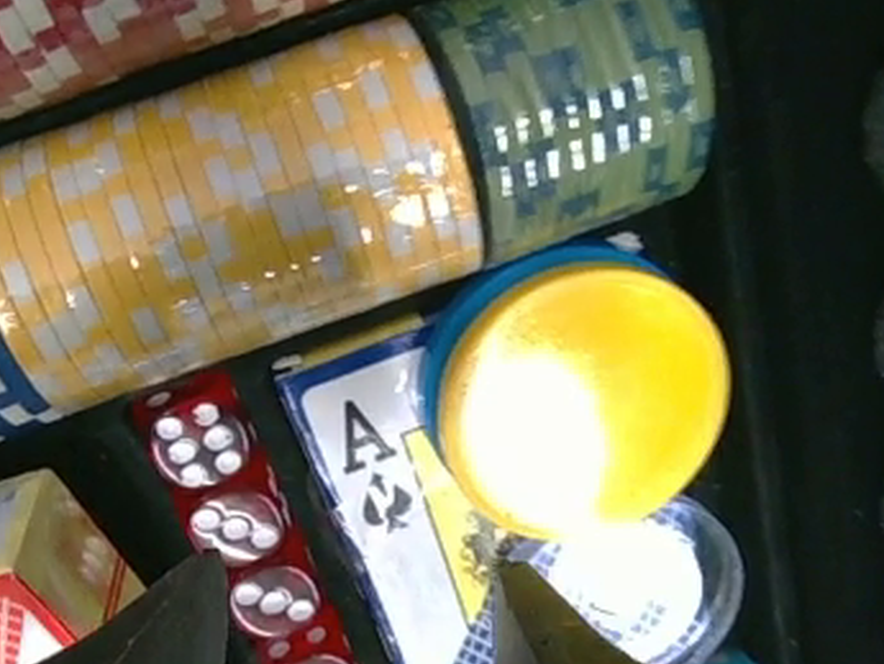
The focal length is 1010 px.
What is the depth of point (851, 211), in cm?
15.4
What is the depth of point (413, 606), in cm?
19.3
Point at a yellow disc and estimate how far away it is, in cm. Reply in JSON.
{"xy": [585, 388], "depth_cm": 16.5}
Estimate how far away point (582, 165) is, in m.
0.139
